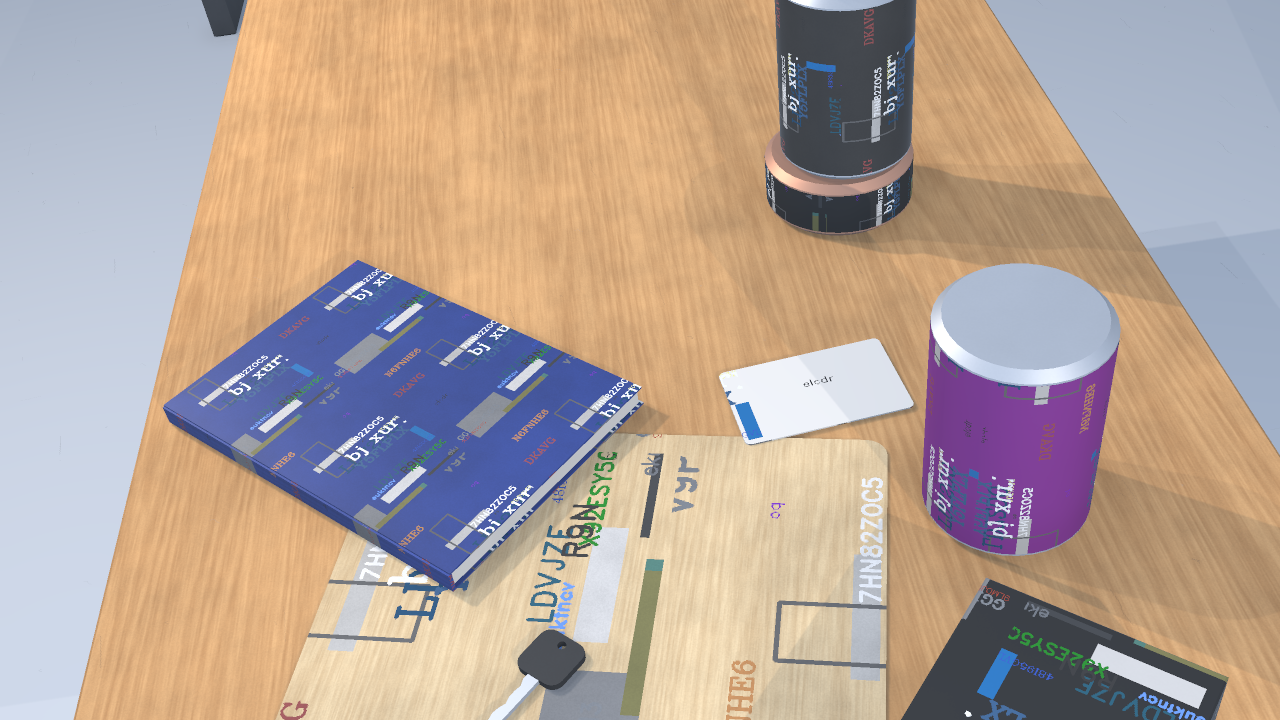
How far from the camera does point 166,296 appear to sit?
6.701 feet

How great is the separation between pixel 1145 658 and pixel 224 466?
0.442 m

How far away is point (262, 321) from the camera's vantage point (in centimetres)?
77.1

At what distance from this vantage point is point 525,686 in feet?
1.849

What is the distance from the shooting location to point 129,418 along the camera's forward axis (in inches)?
72.60

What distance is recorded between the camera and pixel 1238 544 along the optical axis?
23.01 inches

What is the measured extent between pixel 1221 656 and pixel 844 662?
5.91 inches

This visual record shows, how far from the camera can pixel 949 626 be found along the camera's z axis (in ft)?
1.866

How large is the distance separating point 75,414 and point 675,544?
4.845 feet

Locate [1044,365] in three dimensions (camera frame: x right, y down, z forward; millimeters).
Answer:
(156, 2, 521)

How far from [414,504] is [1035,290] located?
11.63 inches

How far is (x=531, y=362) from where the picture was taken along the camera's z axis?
27.61 inches

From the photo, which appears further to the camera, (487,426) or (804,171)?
(804,171)

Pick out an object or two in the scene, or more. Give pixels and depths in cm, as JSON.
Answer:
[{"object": "can", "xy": [1016, 406], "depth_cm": 52.9}, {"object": "key", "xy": [543, 668], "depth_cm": 56.9}]

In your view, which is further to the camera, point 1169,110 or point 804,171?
point 1169,110

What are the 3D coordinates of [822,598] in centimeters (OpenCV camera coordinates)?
(7.9, 10.3, 58.5)

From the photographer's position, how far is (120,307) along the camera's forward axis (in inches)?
80.07

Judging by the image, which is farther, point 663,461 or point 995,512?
point 663,461
